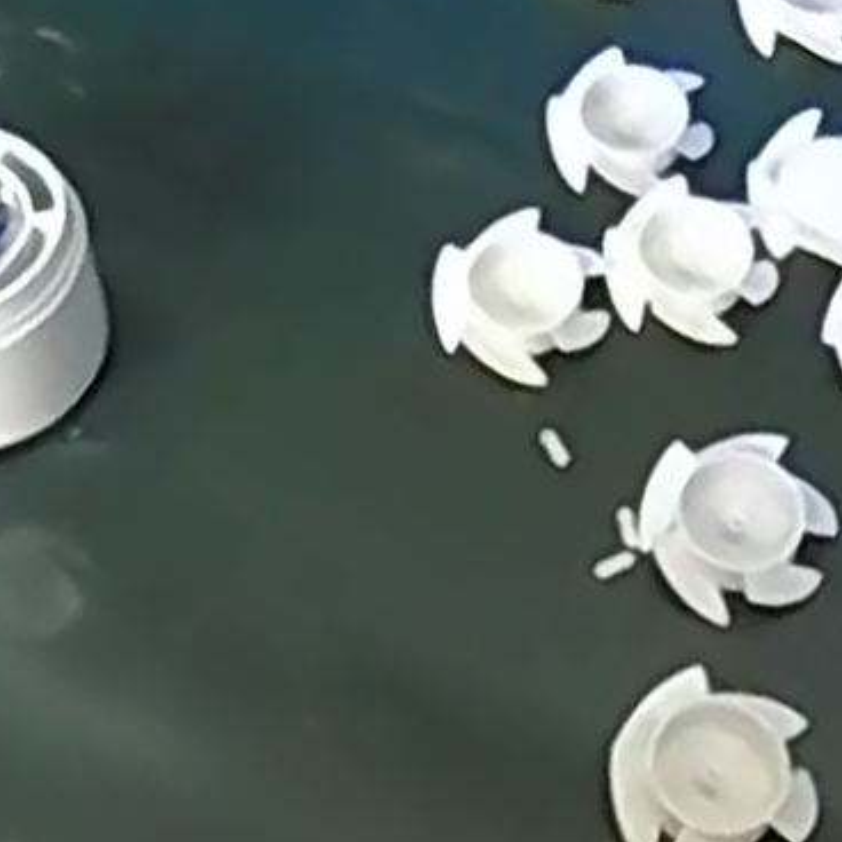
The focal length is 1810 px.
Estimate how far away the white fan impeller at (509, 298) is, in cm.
43.1
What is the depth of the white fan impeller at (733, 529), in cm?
39.9
